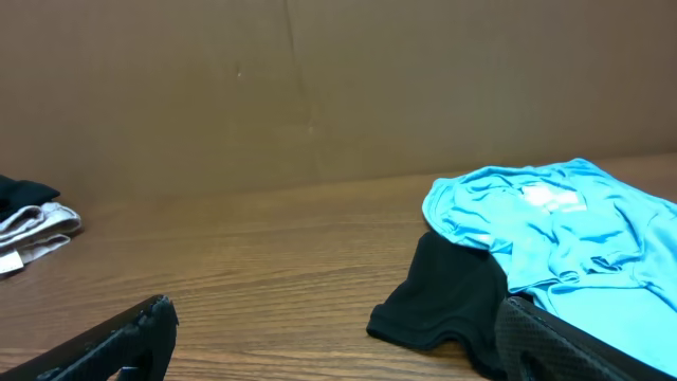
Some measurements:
A string stretched from the black garment at (444, 296) to the blue shirt at (561, 227) would measure 15.4 cm.
Checking the point at (231, 25) against the blue shirt at (561, 227), the one with less depth is the blue shirt at (561, 227).
Ranking the point at (316, 141) and the black garment at (444, 296) by depth, the farther comes out as the point at (316, 141).
In this image, the depth of the point at (566, 207) is roughly 41.2 cm.
The range from the camera to the point at (657, 167) is 51.4 cm.
The z-distance from the camera to the point at (91, 143) is 66.8 cm.
